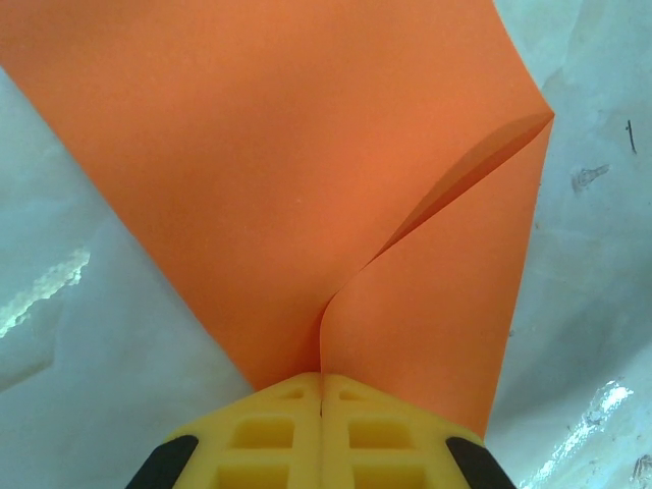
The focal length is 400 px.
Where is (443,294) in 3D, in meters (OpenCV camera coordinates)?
(0.031, 0.012, 0.101)

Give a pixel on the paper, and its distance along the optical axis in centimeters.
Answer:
(306, 173), 8.5 centimeters

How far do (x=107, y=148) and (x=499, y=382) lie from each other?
4.50 inches

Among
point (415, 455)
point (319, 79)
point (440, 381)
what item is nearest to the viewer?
point (415, 455)

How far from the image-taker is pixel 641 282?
0.13 meters

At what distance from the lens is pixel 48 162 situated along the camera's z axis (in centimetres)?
6.9

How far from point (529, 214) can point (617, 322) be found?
55mm

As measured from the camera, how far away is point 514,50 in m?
0.10

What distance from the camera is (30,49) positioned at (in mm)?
66

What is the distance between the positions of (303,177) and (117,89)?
0.124ft

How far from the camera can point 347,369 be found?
95mm

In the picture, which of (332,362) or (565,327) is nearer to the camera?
(332,362)

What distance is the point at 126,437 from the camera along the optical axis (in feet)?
0.27

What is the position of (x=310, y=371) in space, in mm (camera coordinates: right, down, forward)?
(-2, 29, 93)

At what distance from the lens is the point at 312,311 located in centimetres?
9.0

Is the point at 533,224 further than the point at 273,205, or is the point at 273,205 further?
the point at 533,224

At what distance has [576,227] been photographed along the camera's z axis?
114 mm

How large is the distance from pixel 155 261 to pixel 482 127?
3.20 inches
